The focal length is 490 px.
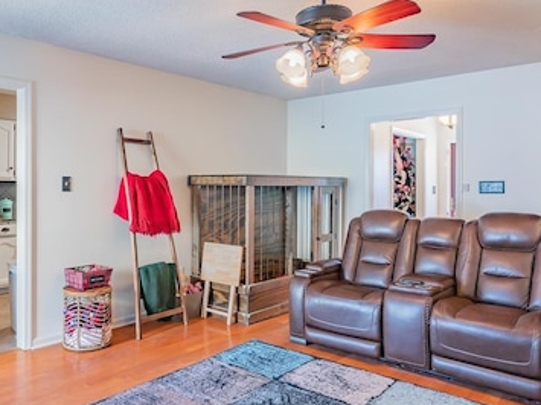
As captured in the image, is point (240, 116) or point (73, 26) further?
point (240, 116)

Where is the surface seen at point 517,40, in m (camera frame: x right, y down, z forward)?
(1.87, -1.26, 4.03)

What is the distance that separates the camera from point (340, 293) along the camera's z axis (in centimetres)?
393

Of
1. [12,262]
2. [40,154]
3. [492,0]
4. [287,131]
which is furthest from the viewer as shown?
[287,131]

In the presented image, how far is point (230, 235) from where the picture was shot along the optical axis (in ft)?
16.1

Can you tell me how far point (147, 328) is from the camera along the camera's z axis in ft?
14.3

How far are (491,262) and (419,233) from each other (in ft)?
1.93

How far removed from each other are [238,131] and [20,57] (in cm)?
272

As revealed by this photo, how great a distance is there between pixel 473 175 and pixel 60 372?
168 inches

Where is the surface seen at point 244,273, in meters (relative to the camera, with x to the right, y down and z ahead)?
(-0.27, 0.68, 4.73)

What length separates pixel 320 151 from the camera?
20.7 ft

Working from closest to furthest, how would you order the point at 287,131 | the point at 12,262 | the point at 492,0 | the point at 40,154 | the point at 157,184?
the point at 492,0 < the point at 40,154 < the point at 157,184 < the point at 12,262 < the point at 287,131

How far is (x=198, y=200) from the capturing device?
5.15 meters

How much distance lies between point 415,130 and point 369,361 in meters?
4.34

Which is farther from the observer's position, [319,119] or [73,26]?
[319,119]

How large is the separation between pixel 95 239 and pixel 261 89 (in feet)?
8.87

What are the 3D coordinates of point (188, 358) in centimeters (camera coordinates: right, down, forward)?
(-63, 118, 365)

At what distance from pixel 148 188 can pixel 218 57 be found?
1.33 m

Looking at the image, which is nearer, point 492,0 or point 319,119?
point 492,0

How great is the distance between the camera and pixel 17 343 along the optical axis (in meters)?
3.72

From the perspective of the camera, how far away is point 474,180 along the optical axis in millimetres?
5227

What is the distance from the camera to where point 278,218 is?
17.6 ft

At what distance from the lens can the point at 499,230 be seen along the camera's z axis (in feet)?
12.9
